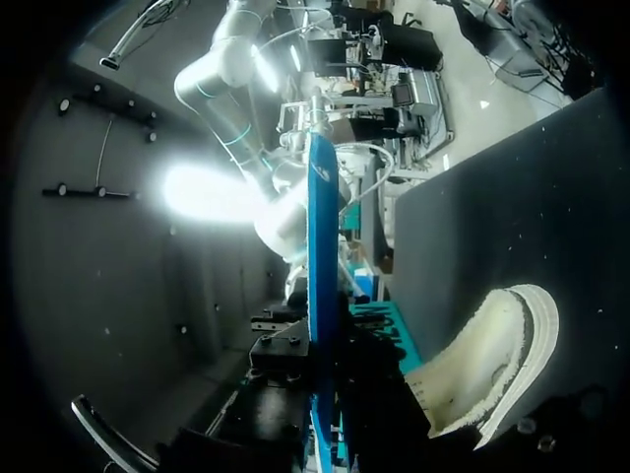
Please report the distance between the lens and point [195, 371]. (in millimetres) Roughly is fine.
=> Point [195, 371] sits about 2160 mm away.
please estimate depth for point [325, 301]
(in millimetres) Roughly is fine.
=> Around 80 mm.
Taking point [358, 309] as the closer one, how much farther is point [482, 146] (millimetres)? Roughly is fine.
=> 301 mm farther.
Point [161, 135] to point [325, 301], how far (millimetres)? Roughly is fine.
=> Just about 2542 mm.
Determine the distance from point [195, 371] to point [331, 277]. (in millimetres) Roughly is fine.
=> 3322 mm
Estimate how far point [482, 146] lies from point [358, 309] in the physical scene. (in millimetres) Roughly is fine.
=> I'd say 1223 mm.
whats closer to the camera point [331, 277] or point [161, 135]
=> It looks like point [331, 277] is nearer.
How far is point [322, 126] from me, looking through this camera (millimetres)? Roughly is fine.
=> Depth: 1535 mm.
